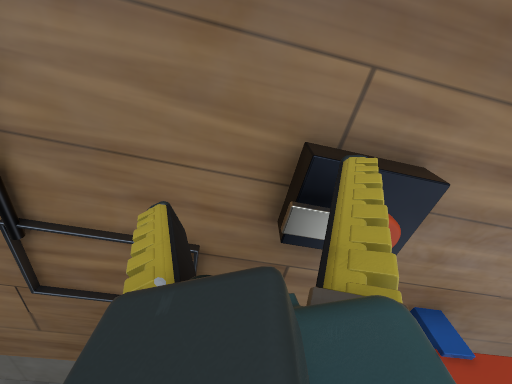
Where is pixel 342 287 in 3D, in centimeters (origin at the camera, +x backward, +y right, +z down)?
(-6.2, 2.5, 2.7)

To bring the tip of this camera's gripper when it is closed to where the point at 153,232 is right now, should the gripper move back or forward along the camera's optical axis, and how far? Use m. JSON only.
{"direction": "back", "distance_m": 0.030}

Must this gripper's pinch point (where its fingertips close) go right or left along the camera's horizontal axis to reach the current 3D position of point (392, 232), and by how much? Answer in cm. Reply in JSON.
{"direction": "right", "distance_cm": 11.2}

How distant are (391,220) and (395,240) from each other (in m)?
0.022

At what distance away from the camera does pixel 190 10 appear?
0.515 feet

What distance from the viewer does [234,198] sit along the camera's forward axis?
9.44 inches

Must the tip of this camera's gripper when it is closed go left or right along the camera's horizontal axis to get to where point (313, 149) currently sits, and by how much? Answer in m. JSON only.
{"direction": "right", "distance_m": 0.051}

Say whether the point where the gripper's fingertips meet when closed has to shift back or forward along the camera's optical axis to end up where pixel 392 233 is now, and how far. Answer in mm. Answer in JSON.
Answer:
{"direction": "forward", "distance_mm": 37}

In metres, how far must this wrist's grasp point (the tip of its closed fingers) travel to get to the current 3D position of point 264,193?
0.095

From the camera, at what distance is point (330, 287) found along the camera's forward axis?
64mm

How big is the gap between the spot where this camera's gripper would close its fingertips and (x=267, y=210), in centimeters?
10.8

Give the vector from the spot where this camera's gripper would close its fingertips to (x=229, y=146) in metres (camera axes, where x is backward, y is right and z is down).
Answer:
(-0.067, -0.025, -0.047)

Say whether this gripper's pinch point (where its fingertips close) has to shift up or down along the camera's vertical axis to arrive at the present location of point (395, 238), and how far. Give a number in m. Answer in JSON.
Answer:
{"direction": "down", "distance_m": 0.035}

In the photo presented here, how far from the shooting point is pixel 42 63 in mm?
173

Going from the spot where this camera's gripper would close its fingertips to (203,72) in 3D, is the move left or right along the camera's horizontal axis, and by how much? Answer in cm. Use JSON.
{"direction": "left", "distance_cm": 4.2}

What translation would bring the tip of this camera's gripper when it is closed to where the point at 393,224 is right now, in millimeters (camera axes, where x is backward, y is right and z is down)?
(-32, 110, 22)

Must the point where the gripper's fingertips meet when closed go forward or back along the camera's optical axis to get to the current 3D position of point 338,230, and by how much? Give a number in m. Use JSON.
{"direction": "back", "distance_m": 0.062}

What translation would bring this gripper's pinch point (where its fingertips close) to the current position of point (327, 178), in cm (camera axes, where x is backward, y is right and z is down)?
(-4.6, 6.2, -1.6)
